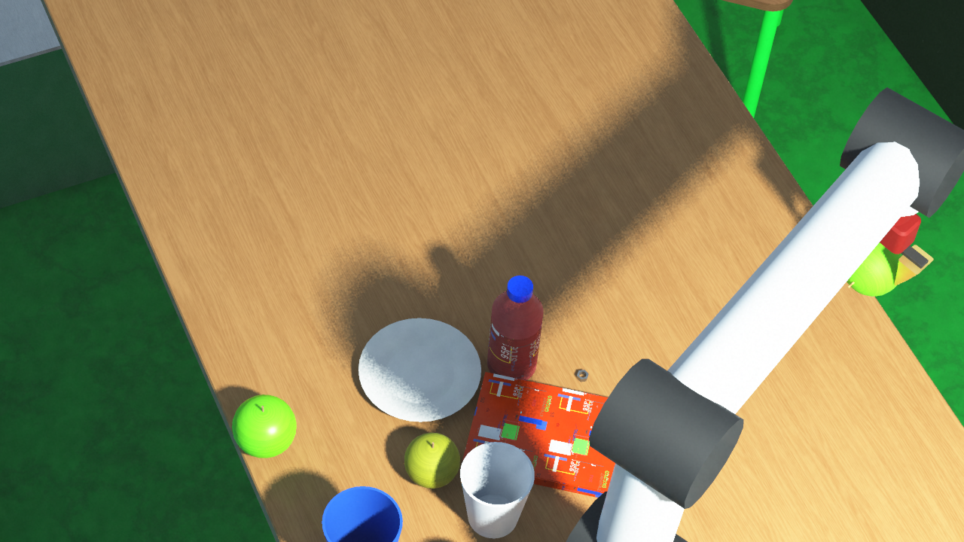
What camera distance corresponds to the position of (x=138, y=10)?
2.690 meters

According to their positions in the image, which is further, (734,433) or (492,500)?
(492,500)

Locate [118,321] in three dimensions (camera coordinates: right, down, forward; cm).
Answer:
(-64.9, 9.1, 345.7)

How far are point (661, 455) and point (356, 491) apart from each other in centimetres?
45.2

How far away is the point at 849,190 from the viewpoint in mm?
2043

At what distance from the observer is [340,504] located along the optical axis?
2.152 meters

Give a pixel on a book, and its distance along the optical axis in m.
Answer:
(544, 431), 2.308 m

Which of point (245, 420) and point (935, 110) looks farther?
point (935, 110)

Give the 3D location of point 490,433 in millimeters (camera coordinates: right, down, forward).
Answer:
(10, 193, 2304)

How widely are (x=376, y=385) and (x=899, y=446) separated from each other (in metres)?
0.637

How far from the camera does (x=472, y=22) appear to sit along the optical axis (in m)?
2.706

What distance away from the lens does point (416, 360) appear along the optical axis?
7.784ft

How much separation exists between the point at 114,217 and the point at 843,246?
1909mm

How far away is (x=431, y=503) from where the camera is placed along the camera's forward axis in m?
2.263

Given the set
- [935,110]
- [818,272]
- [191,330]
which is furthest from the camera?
[935,110]

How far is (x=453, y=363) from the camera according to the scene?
2371 mm

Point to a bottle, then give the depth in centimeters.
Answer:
(515, 330), 227.0 centimeters

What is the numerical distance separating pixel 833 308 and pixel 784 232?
0.423 ft

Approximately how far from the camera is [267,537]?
3.223 meters
